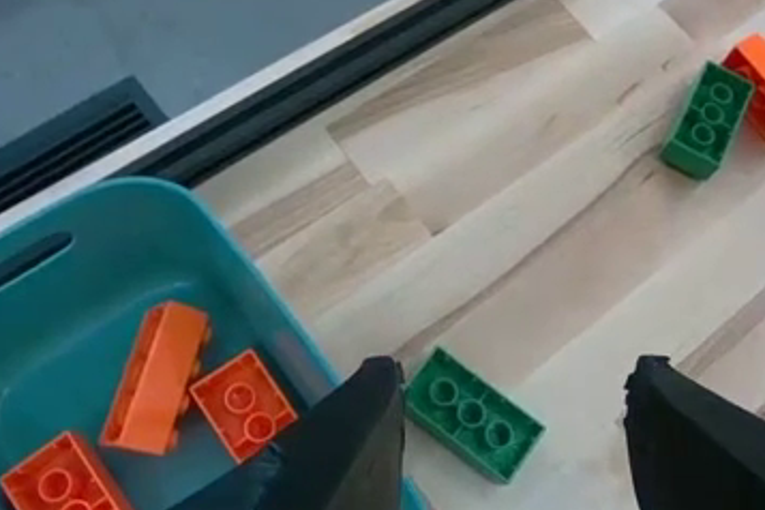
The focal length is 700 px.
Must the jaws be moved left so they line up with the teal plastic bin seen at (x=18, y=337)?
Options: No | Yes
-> Yes
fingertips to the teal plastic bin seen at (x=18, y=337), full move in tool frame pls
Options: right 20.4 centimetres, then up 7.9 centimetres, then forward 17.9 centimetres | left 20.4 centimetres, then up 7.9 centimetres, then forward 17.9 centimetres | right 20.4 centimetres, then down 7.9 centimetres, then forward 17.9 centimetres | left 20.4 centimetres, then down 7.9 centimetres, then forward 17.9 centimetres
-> left 20.4 centimetres, then down 7.9 centimetres, then forward 17.9 centimetres
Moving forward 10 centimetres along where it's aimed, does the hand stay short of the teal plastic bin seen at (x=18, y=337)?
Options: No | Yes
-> Yes
